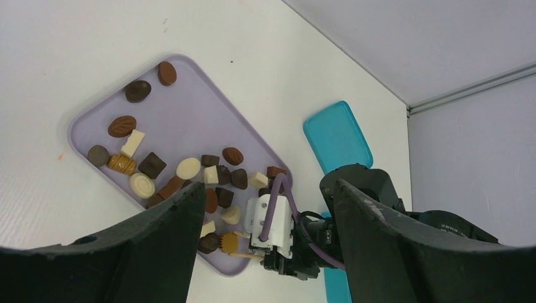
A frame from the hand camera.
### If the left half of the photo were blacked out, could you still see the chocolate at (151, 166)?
no

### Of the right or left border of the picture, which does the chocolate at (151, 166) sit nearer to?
left

